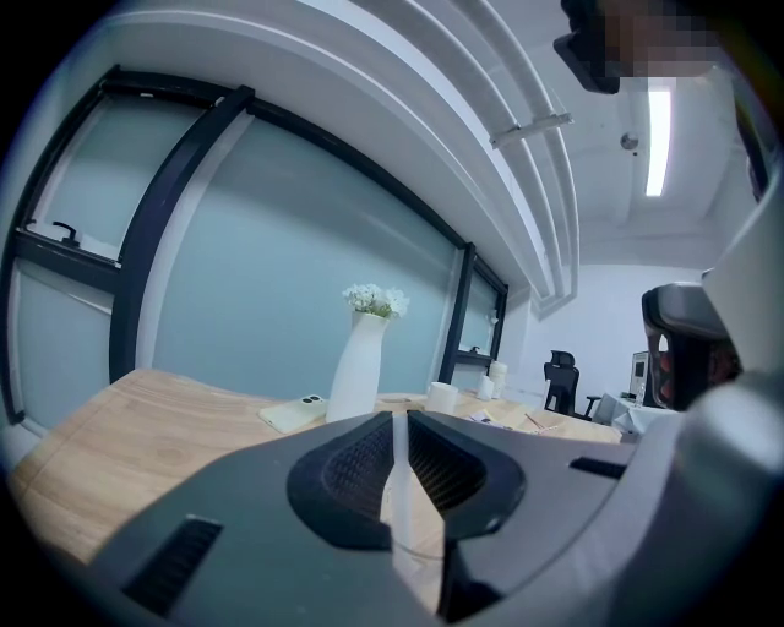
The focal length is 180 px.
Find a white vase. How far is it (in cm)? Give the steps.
Pixel: (355, 386)
Edges: (338, 365), (379, 375)
Span in the image = sqrt((379 - 338)^2 + (375 - 365)^2) = 42 px
Physical span: about 7.9 cm
Distance = focal length * physical span / span in the image = 180 * 7.9 / 42 = 33.9 cm
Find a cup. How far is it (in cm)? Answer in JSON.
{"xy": [442, 394], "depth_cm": 47.8}
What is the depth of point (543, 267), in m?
1.64
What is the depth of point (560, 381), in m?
1.45
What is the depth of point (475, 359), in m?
1.57
